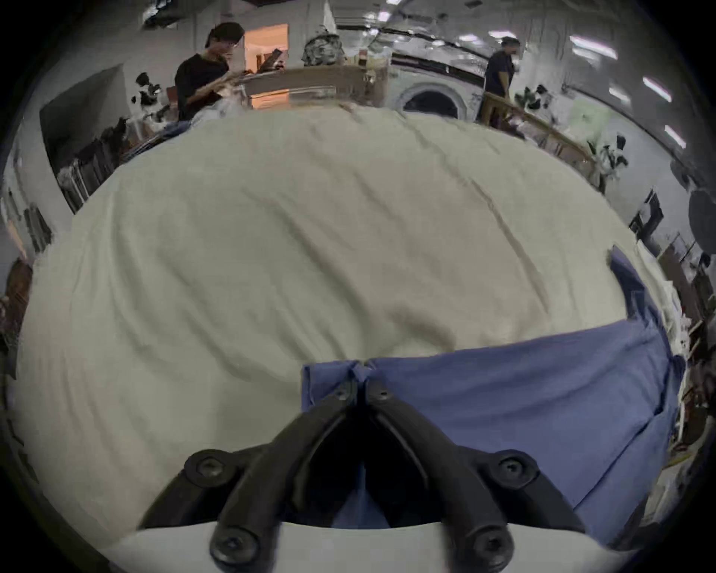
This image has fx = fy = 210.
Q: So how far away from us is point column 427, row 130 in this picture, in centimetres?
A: about 36.9 centimetres
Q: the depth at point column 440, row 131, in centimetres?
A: about 37.8 centimetres
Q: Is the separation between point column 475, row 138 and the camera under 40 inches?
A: yes
